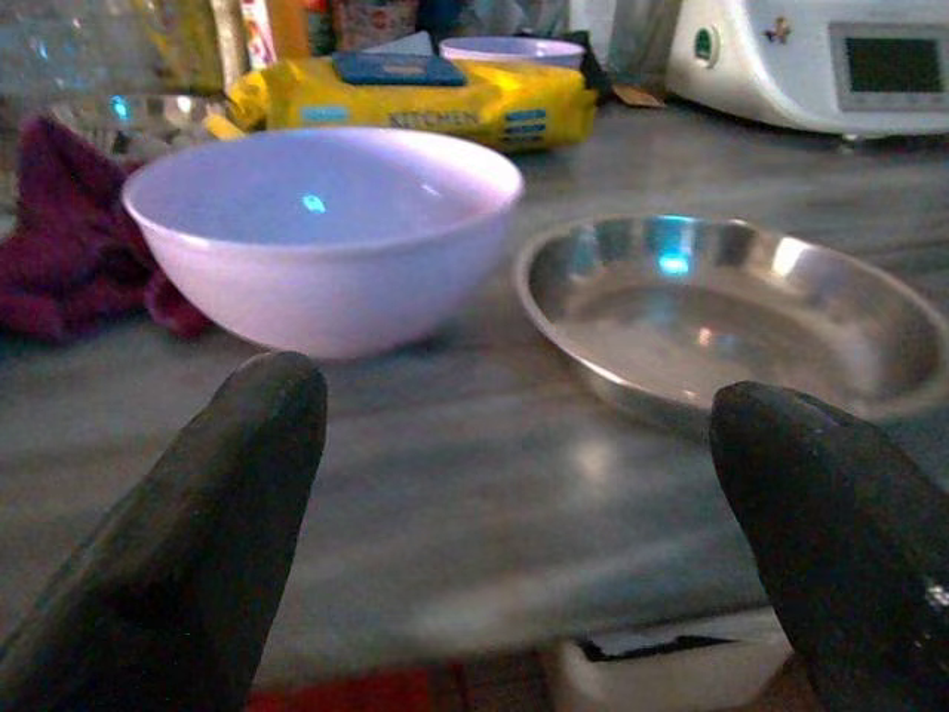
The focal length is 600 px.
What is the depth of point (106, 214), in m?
0.272
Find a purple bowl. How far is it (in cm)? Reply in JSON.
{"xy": [325, 230], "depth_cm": 27.2}
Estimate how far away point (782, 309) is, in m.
0.270
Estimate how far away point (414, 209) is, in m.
0.276
